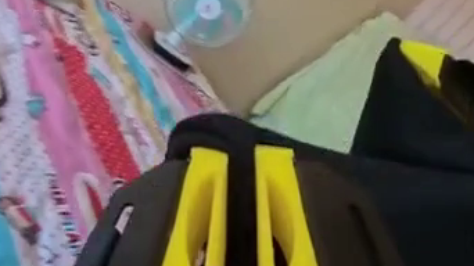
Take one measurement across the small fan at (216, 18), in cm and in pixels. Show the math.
Physical size: about 42.3 cm
Edges: (165, 5), (244, 26)
Size in the image = sqrt((244 - 165)^2 + (26 - 5)^2) = 82 px
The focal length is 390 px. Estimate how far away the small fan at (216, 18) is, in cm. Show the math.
Depth = focal length * physical size / size in the image = 390 * 42.3 / 82 = 201.2 cm
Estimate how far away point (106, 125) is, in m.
0.949
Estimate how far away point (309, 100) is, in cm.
298.7
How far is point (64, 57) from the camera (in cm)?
104.5
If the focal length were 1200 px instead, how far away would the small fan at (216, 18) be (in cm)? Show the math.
Depth = focal length * physical size / size in the image = 1200 * 42.3 / 82 = 619.0 cm
